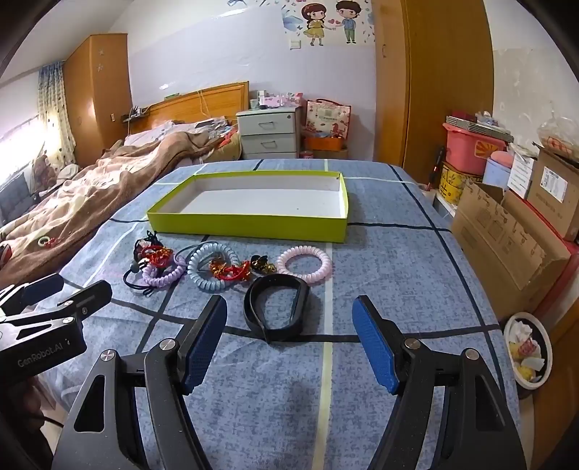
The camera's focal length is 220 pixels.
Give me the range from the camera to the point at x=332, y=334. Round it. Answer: 6 inches
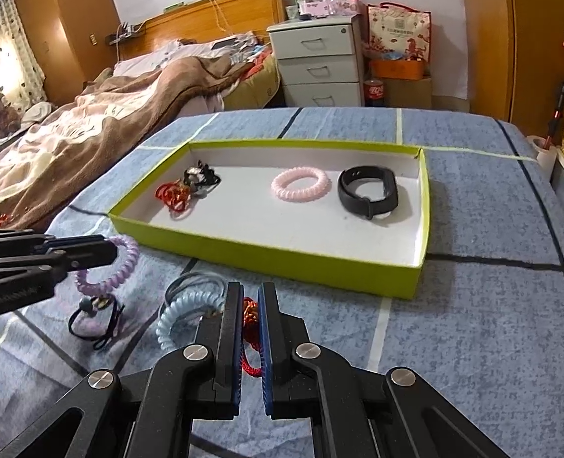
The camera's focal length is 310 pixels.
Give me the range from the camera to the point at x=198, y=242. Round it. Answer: 9 inches
